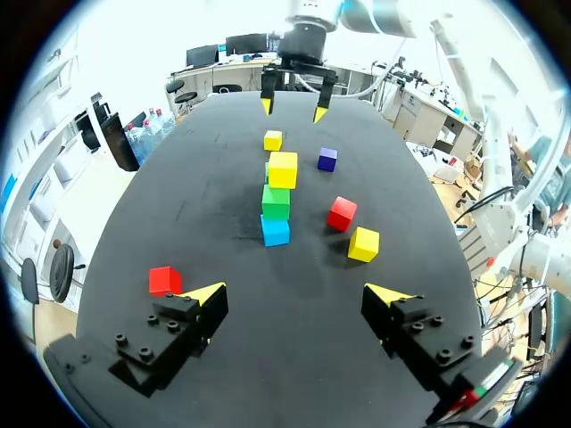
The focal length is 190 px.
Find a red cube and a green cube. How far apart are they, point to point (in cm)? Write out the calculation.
Red cube: at (342, 213), depth ≈ 23.6 cm
Green cube: at (274, 198), depth ≈ 20.4 cm
Gap in the image plane ≈ 8.5 cm
Depth gap = 23.6 - 20.4 = 3.2 cm
Distance = sqrt(gap in the image plane^2 + depth gap^2) = sqrt(8.5^2 + 3.2^2) = 9.1 cm
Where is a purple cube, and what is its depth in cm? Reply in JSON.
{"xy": [327, 155], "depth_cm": 31.0}
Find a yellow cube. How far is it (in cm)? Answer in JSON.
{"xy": [366, 241], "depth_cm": 21.4}
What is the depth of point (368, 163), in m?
0.36
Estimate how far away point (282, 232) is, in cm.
21.6
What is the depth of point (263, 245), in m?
0.23
